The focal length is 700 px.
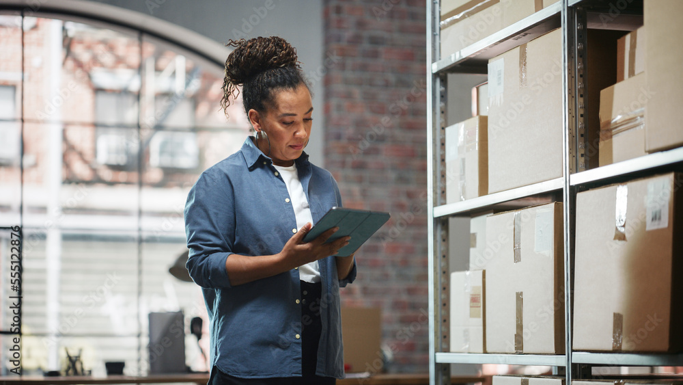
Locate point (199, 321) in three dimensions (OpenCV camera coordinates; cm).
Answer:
(-66, 60, 325)

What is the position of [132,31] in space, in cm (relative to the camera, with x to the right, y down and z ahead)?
(-138, -106, 465)

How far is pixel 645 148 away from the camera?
1.45m

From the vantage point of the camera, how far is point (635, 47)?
5.08ft

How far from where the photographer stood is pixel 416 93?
4613 millimetres

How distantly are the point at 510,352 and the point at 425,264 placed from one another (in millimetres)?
2673

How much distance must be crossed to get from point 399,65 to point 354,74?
316 mm

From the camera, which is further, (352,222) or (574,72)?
(574,72)

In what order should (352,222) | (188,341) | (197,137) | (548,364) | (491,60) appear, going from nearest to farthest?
(352,222) → (548,364) → (491,60) → (188,341) → (197,137)

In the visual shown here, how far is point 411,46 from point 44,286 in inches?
189

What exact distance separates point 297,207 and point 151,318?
189 centimetres

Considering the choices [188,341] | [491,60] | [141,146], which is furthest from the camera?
[188,341]

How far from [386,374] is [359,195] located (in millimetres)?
1278

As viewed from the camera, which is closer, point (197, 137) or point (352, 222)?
point (352, 222)

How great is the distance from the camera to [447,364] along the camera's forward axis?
222 centimetres

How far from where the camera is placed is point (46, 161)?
8.11m

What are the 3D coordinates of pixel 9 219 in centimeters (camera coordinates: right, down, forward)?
(-400, 33, 845)

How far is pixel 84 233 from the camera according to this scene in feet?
25.0

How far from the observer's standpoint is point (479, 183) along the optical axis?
6.72ft

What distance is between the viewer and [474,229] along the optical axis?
213 cm

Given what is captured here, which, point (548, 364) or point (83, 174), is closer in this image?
point (548, 364)

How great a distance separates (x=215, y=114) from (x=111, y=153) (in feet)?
4.09

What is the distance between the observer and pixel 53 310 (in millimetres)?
7281
